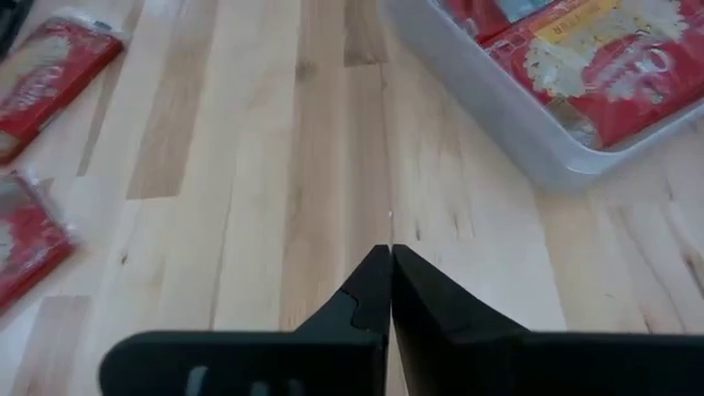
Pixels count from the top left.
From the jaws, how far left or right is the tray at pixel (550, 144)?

Right 4.1 inches.

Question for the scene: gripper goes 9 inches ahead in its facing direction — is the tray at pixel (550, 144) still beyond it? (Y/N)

N.

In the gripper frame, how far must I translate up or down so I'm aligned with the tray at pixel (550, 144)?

Up 0.6 inches.

